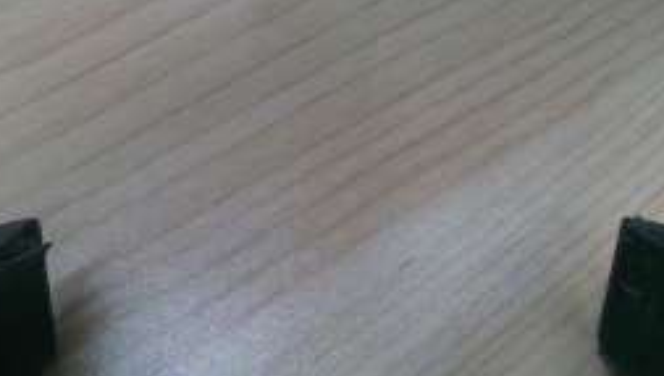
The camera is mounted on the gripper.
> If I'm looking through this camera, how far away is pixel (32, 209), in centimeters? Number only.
10.4
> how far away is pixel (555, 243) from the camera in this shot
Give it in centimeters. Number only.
11.2
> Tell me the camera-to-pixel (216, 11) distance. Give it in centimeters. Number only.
13.2
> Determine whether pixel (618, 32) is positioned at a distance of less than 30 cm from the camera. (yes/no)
yes
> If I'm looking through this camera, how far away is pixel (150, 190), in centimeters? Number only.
10.8
